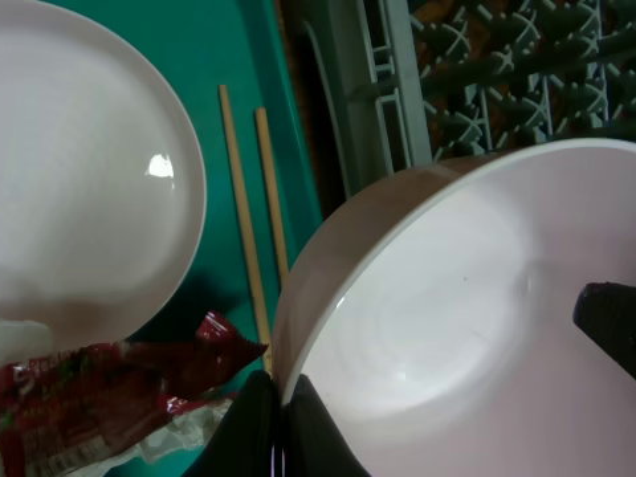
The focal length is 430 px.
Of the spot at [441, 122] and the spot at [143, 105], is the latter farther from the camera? No
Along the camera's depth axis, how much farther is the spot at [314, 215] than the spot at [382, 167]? Approximately 0.038 metres
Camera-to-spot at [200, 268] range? Approximately 0.254 metres
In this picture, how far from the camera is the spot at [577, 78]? Approximately 0.316 metres
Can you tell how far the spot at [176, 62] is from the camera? Approximately 0.238 metres
